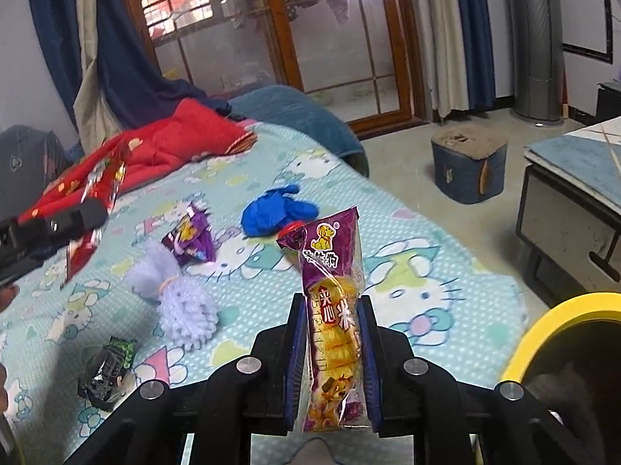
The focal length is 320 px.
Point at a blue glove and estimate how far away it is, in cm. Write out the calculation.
Position in the image: (277, 208)
Opposite edges: (240, 224), (302, 200)
Size in pixels = sqrt((302 - 240)**2 + (224 - 200)**2) = 66 px
Real size ~ 7.4 cm
Depth = focal length * real size / size in pixels = 320 * 7.4 / 66 = 35.9 cm
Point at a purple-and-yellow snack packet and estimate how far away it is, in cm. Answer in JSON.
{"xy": [334, 312], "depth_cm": 10.3}
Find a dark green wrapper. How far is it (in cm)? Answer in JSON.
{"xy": [109, 369], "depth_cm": 19.7}
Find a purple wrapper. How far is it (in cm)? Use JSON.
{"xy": [190, 234], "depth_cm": 29.6}
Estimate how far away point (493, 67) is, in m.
1.74
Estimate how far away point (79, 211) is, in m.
0.15
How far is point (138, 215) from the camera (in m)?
0.45
